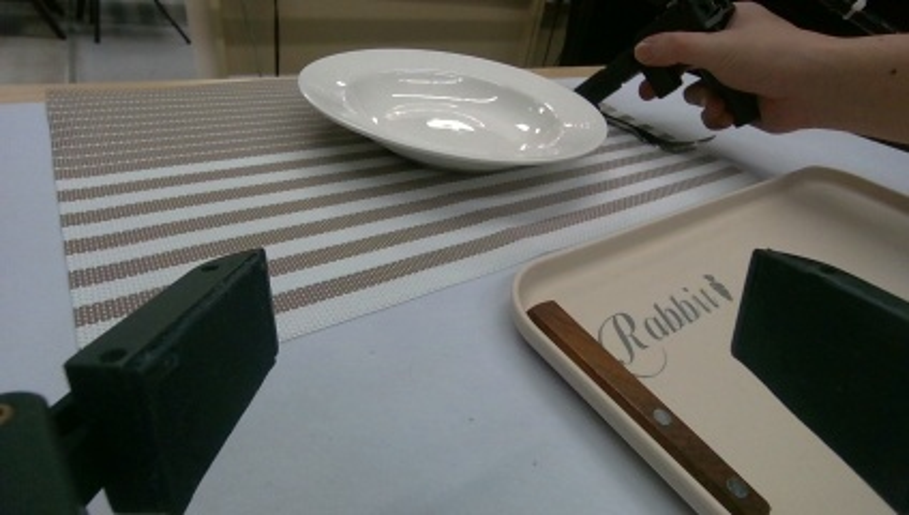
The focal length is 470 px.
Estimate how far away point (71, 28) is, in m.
2.597
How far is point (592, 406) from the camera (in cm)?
16.2
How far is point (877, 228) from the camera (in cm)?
33.7
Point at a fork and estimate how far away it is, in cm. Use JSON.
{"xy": [667, 144], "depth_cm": 41.4}
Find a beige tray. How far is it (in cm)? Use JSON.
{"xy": [820, 215], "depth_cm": 33.7}
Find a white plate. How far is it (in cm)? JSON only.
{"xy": [462, 112], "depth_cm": 37.6}
